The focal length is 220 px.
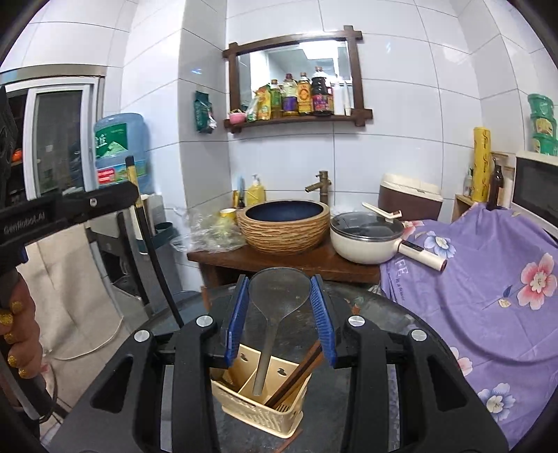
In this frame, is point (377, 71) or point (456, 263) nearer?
point (456, 263)

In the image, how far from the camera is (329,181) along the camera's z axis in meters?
1.006

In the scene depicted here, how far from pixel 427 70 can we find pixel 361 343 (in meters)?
1.287

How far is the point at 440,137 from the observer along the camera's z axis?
796 mm

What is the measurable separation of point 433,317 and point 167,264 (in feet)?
3.815

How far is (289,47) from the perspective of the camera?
877 mm

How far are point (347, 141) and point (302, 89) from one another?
338 millimetres

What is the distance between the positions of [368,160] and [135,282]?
124.7 cm

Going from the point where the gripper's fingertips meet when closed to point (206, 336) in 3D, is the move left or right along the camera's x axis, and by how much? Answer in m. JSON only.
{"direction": "left", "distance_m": 0.029}

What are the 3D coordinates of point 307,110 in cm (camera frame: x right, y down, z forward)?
(13.7, -53.9, 90.5)

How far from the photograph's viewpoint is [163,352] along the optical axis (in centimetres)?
6.3

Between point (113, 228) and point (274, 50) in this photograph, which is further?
point (274, 50)

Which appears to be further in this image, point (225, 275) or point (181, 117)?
point (225, 275)

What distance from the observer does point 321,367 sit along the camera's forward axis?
0.356 meters

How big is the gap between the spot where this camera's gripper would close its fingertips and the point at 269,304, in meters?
0.017

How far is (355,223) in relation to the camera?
2.484 feet

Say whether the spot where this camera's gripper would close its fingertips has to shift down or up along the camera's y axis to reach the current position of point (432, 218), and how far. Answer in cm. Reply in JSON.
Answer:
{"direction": "up", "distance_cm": 6.6}

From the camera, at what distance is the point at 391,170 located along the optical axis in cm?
95.2

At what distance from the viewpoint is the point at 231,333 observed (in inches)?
2.98

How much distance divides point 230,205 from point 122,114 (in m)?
0.801

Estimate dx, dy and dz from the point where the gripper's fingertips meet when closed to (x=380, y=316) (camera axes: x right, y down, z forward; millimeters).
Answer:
(259, 199, 342)

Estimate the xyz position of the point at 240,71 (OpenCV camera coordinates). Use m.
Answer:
(-0.223, -0.897, 1.002)

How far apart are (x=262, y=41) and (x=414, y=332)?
52.15 inches

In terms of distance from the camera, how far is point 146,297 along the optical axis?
0.835 meters

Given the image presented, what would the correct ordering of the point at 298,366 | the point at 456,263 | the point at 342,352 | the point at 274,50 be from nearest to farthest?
the point at 342,352, the point at 298,366, the point at 456,263, the point at 274,50

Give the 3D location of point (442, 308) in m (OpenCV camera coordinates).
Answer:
(0.503, 0.256, 0.479)

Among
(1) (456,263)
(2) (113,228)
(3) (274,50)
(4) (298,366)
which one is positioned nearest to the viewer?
(4) (298,366)
